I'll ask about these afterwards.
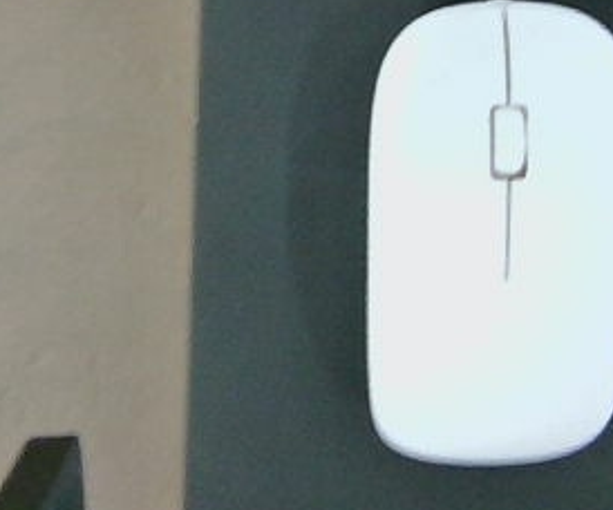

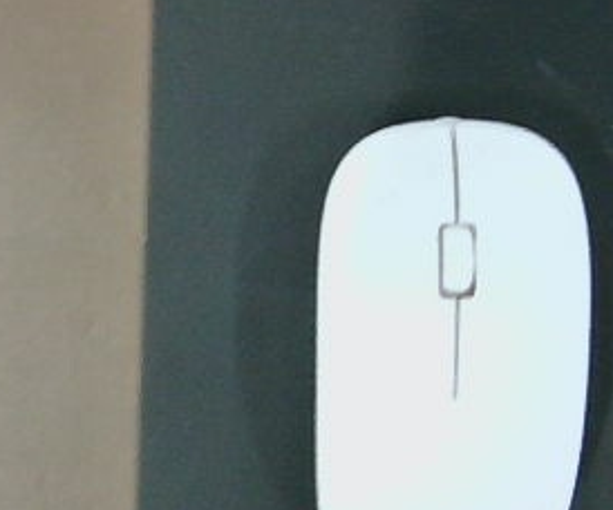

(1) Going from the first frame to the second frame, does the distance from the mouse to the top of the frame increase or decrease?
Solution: increase
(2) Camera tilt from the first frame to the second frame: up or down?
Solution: up
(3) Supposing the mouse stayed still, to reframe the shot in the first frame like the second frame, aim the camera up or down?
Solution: up
